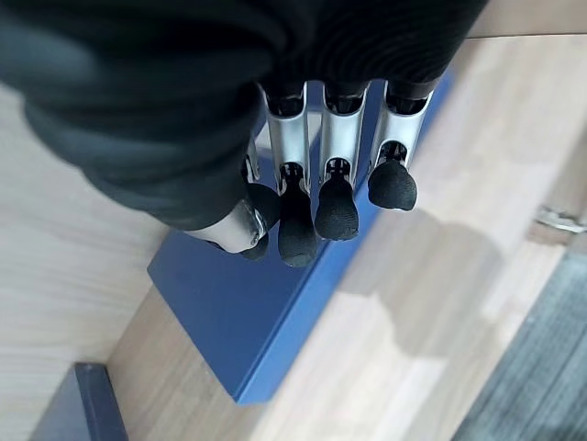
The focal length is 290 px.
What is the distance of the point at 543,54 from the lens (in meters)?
0.233

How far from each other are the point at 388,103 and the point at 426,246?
0.164m

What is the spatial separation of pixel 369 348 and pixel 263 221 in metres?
0.177

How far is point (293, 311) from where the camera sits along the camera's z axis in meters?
0.239

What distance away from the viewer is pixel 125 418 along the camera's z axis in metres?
0.368

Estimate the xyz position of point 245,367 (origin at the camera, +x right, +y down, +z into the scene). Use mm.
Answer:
(-28, 111, 242)

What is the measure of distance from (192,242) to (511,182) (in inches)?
12.01

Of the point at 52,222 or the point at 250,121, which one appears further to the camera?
the point at 52,222

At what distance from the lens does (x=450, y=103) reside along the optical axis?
0.269 m

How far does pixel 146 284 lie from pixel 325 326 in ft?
0.836

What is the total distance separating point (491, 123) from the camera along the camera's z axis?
0.801ft

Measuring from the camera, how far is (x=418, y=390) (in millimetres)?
208

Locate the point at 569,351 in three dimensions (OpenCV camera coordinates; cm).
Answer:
(48.8, 19.7, 48.0)

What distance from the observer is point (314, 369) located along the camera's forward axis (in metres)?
0.255

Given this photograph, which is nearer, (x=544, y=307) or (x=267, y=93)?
(x=267, y=93)

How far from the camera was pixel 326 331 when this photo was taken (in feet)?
0.853

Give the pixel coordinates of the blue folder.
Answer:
(248, 313)

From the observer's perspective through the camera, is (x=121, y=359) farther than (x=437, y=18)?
Yes
